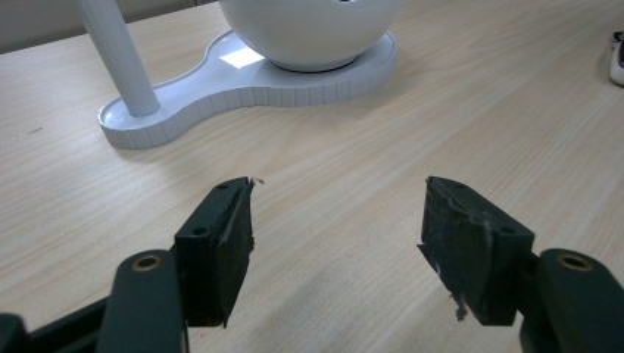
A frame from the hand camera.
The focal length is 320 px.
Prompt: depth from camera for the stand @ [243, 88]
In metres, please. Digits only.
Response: 0.238

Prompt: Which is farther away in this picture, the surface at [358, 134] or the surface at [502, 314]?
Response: surface at [358, 134]

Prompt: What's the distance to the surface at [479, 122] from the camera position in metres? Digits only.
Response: 0.218

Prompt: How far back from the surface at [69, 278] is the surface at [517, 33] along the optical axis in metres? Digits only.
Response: 0.204

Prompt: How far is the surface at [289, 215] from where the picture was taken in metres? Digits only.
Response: 0.162

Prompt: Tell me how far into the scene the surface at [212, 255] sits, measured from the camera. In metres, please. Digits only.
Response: 0.068

